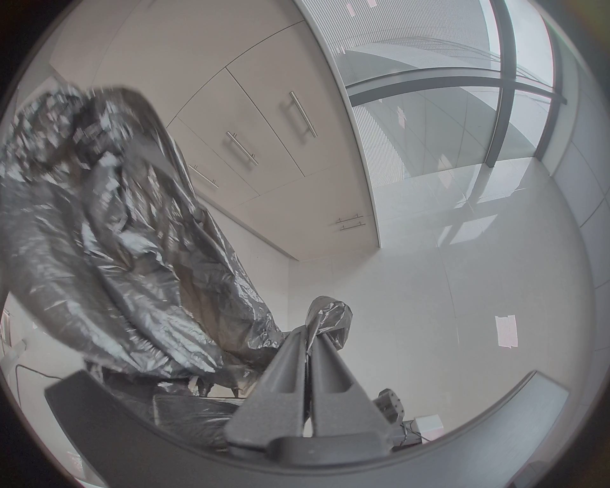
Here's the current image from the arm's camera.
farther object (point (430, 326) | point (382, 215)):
point (382, 215)
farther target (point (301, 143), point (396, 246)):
point (396, 246)
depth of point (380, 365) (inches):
32.6
